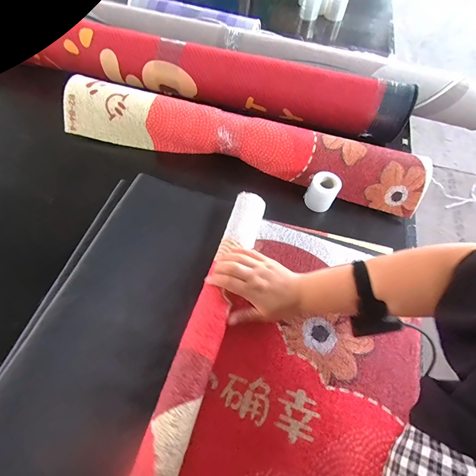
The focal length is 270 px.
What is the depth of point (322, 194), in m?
0.540
